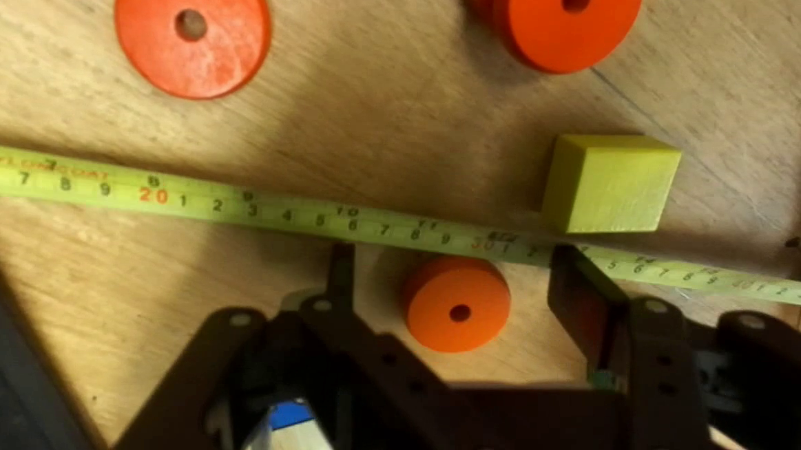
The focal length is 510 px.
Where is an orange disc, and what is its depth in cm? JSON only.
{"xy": [191, 14], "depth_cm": 11.9}
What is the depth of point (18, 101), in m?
0.13
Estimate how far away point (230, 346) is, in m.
0.10
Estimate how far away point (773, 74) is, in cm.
15.8
